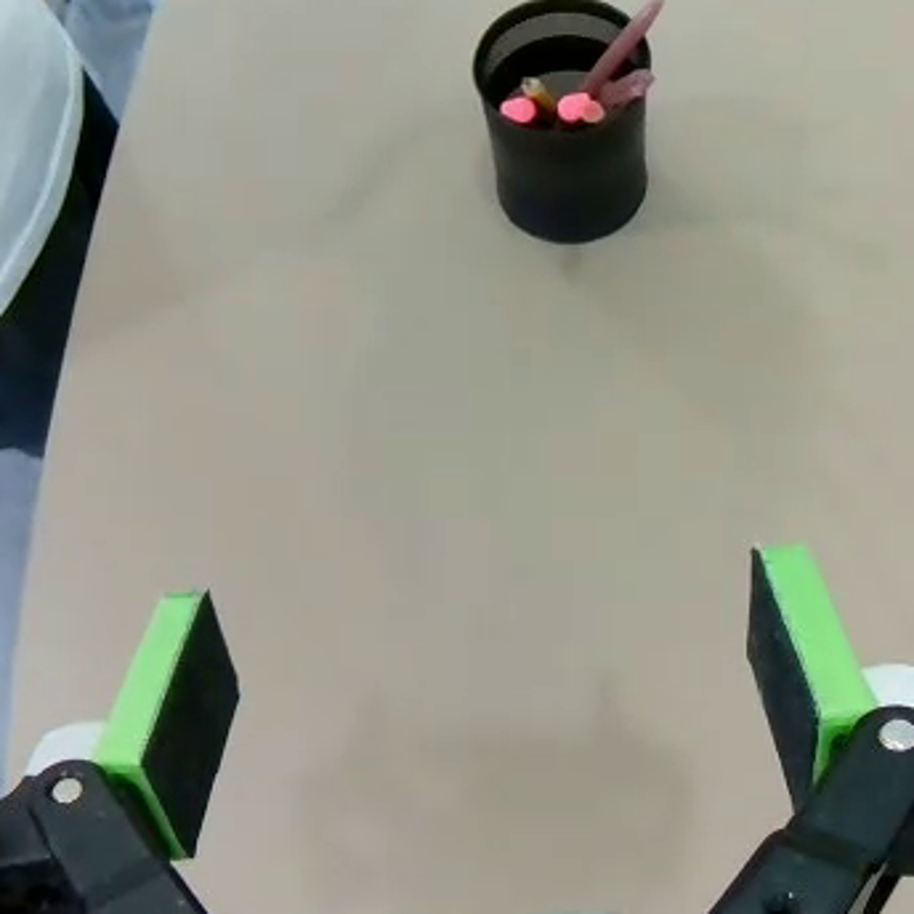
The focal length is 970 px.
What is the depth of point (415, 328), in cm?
49.8
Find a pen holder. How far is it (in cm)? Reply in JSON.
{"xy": [569, 184], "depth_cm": 45.9}
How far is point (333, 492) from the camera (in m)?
0.47
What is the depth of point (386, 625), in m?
0.44
